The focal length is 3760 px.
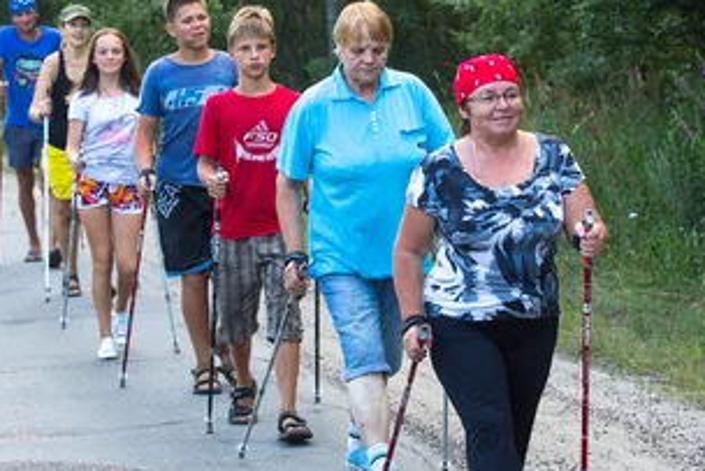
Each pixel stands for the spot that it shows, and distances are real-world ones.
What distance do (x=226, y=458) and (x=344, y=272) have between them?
6.09 feet

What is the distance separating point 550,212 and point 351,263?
229cm

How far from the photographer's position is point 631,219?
28.0 meters

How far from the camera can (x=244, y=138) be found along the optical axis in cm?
1738

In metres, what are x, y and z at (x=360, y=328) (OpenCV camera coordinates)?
(0.03, 0.37, 14.96)

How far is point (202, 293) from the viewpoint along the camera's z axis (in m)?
19.2

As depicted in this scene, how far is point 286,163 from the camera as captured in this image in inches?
600

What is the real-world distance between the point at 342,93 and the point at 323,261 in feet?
2.22

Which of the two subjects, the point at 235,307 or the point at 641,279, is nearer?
the point at 235,307

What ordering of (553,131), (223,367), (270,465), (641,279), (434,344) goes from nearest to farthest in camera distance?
1. (434,344)
2. (270,465)
3. (223,367)
4. (641,279)
5. (553,131)

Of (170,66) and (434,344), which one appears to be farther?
(170,66)

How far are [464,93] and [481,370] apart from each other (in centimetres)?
95

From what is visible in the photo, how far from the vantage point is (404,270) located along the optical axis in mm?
13124

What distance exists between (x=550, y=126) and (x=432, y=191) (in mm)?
21497

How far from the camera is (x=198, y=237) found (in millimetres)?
19104

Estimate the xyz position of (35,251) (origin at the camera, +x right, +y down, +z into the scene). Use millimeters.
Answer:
(-2493, 128, 29657)

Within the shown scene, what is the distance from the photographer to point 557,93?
36.6m

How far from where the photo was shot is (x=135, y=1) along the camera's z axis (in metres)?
53.0

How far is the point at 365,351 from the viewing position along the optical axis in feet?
49.0

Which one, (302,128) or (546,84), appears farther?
(546,84)

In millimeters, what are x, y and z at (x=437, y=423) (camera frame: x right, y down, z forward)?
(398, 884, 17704)

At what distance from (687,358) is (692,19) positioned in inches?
421

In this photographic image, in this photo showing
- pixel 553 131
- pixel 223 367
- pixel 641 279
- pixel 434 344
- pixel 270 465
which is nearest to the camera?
pixel 434 344
